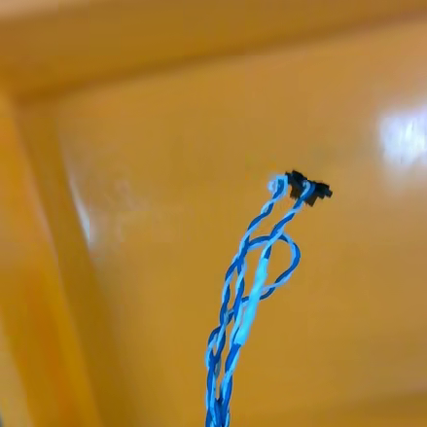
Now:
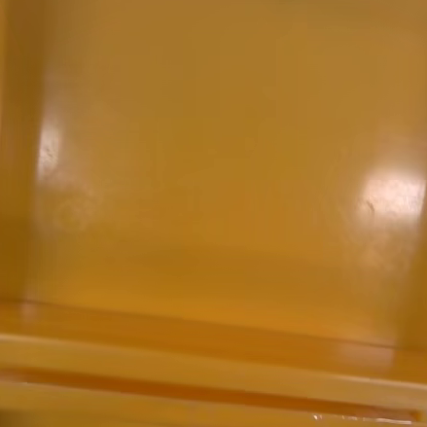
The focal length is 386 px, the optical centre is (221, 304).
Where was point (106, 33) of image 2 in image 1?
[154, 266]
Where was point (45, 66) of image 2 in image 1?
[111, 313]
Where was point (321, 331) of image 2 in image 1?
out of view
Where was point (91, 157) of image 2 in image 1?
[176, 373]
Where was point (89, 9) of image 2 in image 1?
[133, 251]
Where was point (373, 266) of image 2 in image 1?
out of view
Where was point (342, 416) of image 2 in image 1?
out of view
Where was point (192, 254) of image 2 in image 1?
[290, 423]
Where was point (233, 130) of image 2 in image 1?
[295, 306]
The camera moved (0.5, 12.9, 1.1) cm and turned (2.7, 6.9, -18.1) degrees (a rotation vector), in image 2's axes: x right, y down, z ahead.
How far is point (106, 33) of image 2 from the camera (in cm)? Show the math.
In image 1: (154, 266)
Lens distortion: small
With the camera's turn undone = (154, 266) rotated by (-2.7, -6.9, 18.1) degrees = (119, 257)
Shift in y = 257 - 33 = 224 px
Pixels from centre = 257 - 304 = -47 px
Depth = (focal length * move down - pixels from centre * move ahead) / shift = (386 * 12.9 - (-47) * 1.1) / 224 = (4979.4 - (-51.7)) / 224 = 5031.1 / 224 = 22.5 cm
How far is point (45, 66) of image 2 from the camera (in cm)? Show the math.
In image 1: (111, 313)
Lens distortion: small
With the camera's turn undone = (111, 313) rotated by (-2.7, -6.9, 18.1) degrees = (59, 288)
Shift in y = 288 - 66 = 222 px
Pixels from centre = 288 - 304 = -16 px
Depth = (focal length * move down - pixels from centre * move ahead) / shift = (386 * 12.9 - (-16) * 1.1) / 222 = (4979.4 - (-17.6)) / 222 = 4997 / 222 = 22.5 cm
